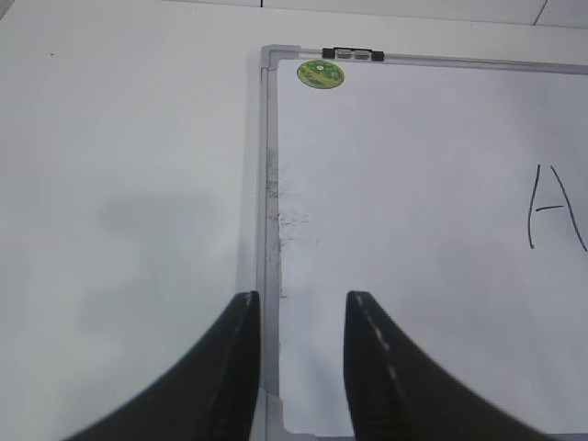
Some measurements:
Q1. Of the spot at (391, 228) and the spot at (221, 299), which has the smaller depth?
A1. The spot at (221, 299).

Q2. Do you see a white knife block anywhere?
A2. Nope.

Q3. The spot at (350, 381) and the black clip: which one is nearer to the camera?
A3. The spot at (350, 381).

Q4. Where in the image can you see the round green sticker?
A4. (321, 74)

